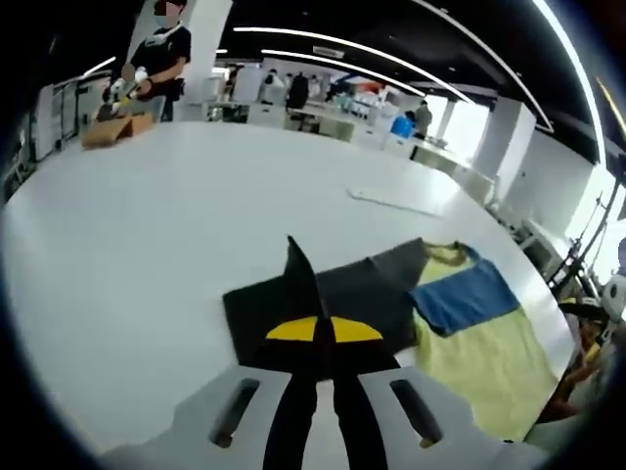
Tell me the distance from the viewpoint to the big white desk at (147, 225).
9.5 inches

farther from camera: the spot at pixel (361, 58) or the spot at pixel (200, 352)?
the spot at pixel (361, 58)

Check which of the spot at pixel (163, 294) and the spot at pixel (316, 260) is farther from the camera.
the spot at pixel (316, 260)

